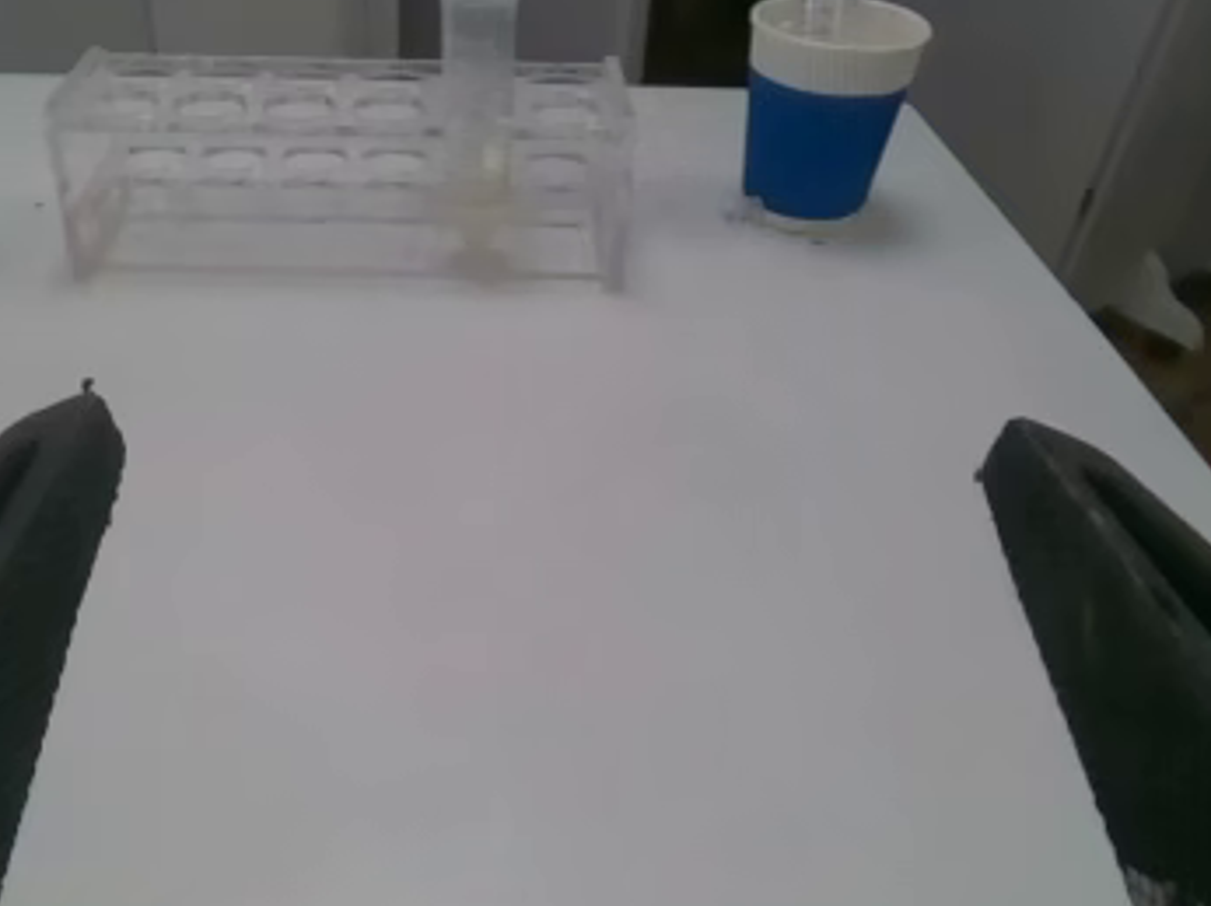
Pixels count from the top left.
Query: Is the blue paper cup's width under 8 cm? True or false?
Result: true
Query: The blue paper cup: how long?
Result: about 9.2 cm
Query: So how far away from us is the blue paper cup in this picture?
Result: about 48.7 cm
